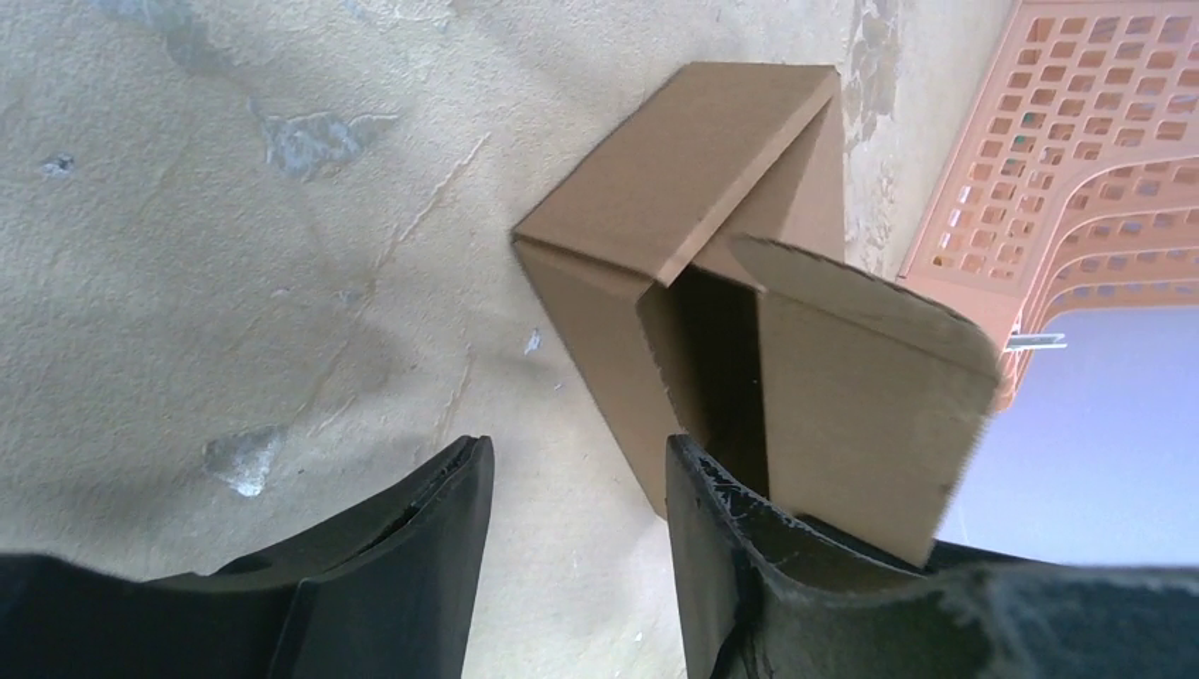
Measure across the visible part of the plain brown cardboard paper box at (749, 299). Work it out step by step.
Physical span ≈ 15.4 cm
Opposite edges: (642, 108), (893, 554)
Span in pixels = sqrt((893 - 642)^2 + (554 - 108)^2) = 512 px
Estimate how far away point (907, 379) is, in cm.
11.5
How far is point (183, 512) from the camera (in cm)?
12.7
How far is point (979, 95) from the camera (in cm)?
49.2
